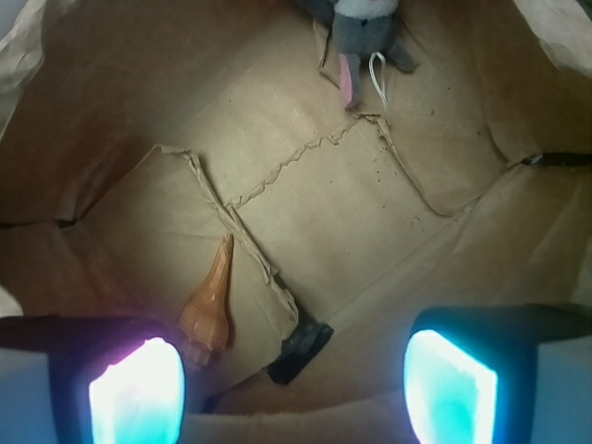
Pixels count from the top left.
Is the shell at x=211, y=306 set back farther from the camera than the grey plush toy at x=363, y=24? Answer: yes
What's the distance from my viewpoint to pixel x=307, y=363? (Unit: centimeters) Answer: About 19.7 centimeters from the camera.
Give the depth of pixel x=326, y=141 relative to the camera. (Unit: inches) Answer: It's roughly 7.8 inches from the lens.
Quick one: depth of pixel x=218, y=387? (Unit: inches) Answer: Depth: 7.7 inches.
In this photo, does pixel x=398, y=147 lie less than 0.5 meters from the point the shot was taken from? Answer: yes
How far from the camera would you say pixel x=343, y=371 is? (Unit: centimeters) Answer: 19.5 centimeters, roughly.
